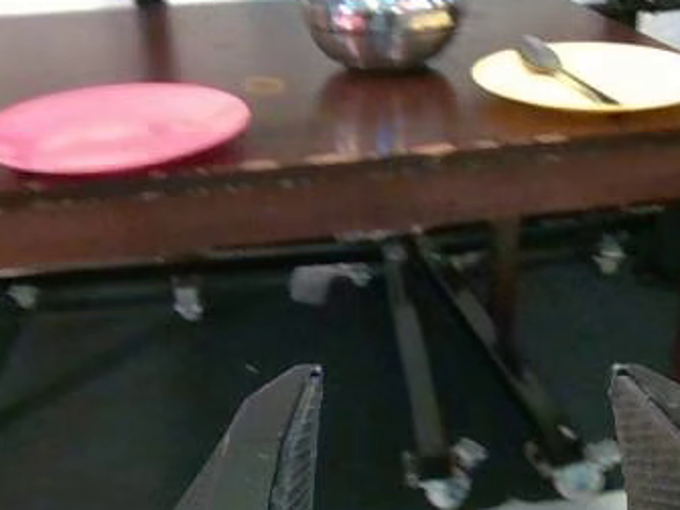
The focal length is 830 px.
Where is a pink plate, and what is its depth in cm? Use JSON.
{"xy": [106, 126], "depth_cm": 65.7}
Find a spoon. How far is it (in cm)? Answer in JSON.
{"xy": [540, 55], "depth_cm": 74.5}
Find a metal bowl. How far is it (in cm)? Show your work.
Pixel: (382, 25)
Edges: (309, 25), (455, 25)
Size in pixels = 455 - 309 = 146 px
Real size ≈ 13.6 cm
Depth = focal length × real size / size in pixels = 830 × 13.6 / 146 = 77.3 cm
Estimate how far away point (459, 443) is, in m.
1.104
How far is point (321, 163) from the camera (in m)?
0.581
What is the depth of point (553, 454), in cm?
106.2
